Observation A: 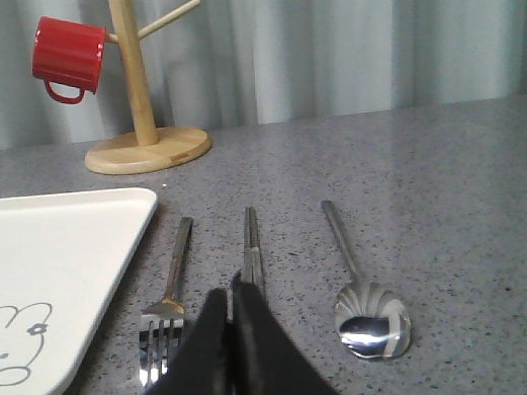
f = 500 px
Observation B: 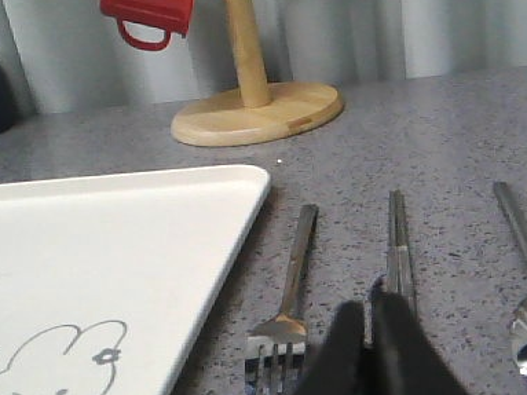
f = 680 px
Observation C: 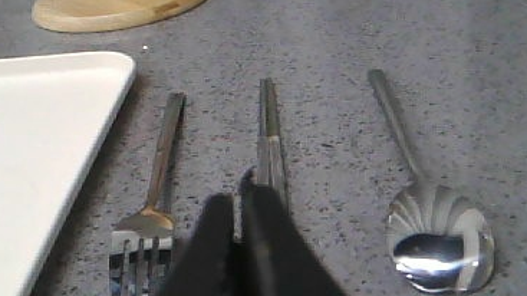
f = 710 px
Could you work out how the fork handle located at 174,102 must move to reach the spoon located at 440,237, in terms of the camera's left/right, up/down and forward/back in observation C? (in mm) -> 106 mm right, 37 mm down, 147 mm back
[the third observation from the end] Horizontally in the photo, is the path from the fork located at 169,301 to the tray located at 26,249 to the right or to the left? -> left
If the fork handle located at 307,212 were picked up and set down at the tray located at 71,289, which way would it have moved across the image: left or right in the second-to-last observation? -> left
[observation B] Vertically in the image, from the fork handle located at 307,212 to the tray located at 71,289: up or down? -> down
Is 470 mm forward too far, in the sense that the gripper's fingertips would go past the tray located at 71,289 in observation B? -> yes
